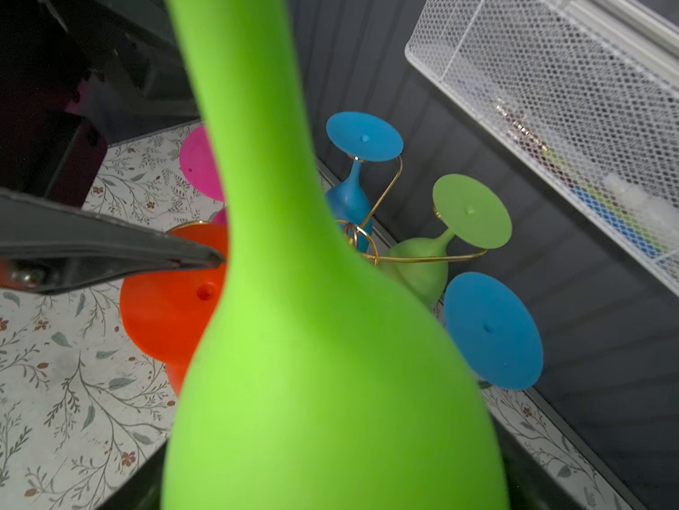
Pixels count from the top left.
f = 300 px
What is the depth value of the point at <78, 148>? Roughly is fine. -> 13 centimeters
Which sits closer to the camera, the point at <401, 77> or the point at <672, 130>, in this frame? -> the point at <672, 130>
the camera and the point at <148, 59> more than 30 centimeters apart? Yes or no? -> no
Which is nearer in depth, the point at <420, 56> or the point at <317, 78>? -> the point at <420, 56>
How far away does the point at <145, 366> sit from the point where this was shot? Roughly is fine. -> 44 centimeters
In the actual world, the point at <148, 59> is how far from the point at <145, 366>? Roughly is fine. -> 42 centimeters
